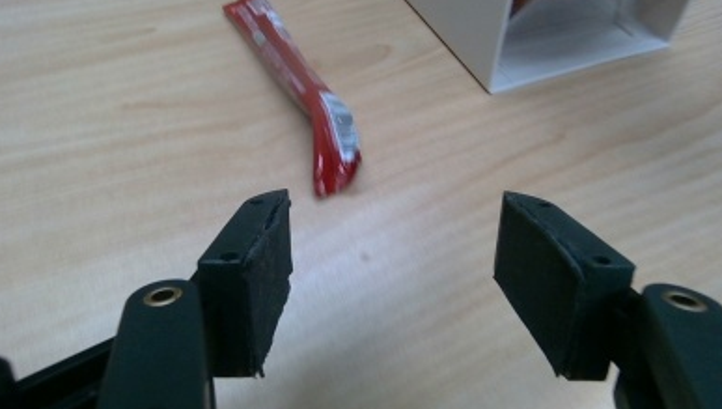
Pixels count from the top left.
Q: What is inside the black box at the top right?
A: The box is white, not black.
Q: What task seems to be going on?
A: The open gripper seems to be about to pick up an item from the table, perhaps to put it in the nearby box.
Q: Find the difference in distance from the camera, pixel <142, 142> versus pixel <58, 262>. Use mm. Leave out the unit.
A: 33
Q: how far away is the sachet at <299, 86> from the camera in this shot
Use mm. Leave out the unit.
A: 185
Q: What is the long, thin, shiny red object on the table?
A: A stick-shaped packet
